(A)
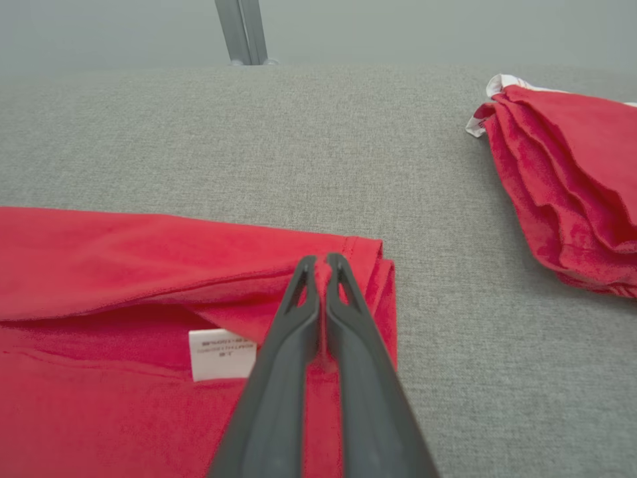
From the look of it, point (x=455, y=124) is 25.4 cm from the camera.
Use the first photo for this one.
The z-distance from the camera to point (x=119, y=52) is 62.7 cm.
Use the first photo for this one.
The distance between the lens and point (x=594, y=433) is 13.6 cm.
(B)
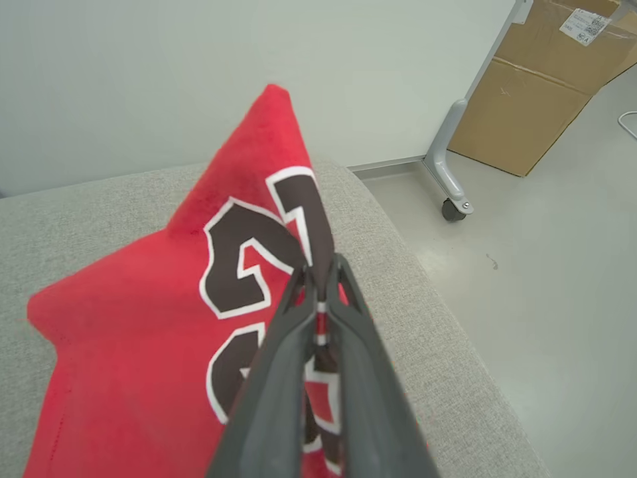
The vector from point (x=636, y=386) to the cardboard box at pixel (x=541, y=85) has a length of 69.5 cm.
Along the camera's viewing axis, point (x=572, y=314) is 72.3 cm out.
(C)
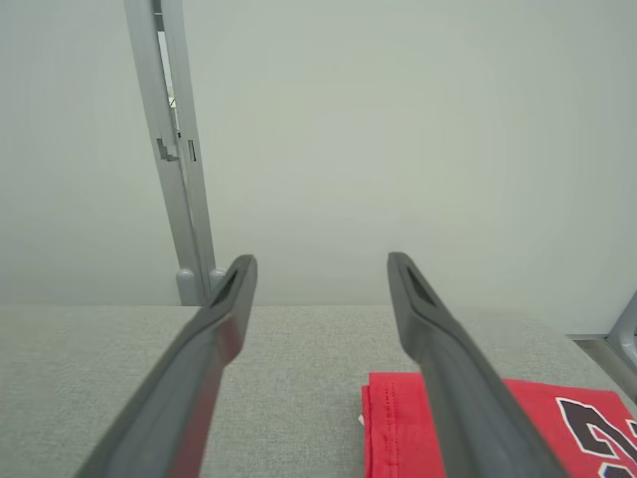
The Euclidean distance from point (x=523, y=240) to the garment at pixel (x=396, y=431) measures 57.3 cm.
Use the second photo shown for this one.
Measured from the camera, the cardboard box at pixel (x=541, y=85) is 80.6 cm away.
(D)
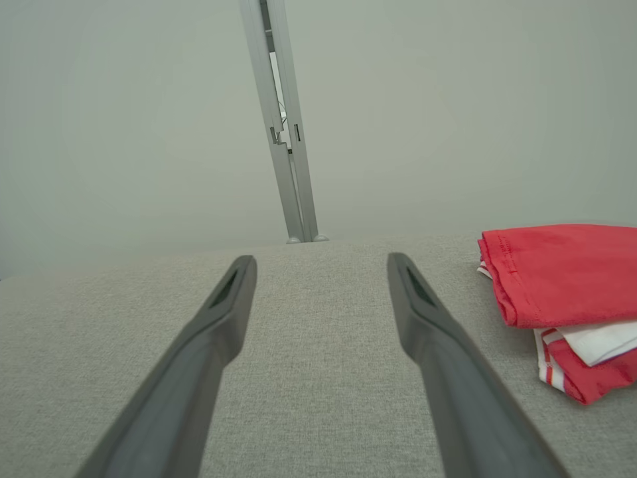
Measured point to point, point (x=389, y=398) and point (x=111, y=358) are 26.0 cm apart.
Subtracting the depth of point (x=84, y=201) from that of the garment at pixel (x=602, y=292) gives -59.0 cm.
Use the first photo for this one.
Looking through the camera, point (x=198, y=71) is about 33.8 cm away.
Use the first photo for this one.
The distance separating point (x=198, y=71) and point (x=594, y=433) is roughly 41.0 cm.
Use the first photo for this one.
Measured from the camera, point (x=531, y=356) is 15.3 cm away.
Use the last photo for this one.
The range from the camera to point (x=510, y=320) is 23.5 cm.
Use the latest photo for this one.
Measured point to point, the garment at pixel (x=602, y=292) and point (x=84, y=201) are 101.1 cm apart.
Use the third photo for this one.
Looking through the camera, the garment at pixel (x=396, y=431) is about 22.6 cm away.
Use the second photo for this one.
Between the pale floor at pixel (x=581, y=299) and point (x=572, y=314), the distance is 5.4 cm.
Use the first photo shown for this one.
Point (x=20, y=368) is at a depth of 14.5 cm.
